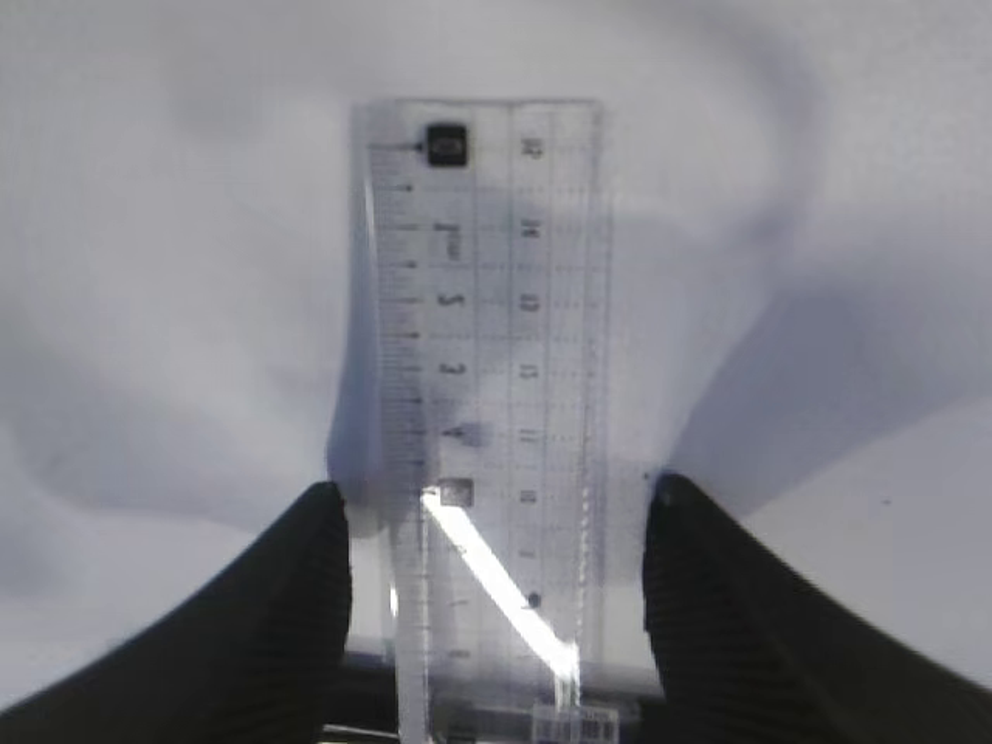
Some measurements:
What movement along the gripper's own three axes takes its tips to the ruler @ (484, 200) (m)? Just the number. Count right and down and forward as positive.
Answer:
(-0.001, -0.049, -0.003)
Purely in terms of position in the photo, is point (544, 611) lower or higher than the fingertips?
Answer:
lower
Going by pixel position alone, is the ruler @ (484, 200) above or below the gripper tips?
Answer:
above
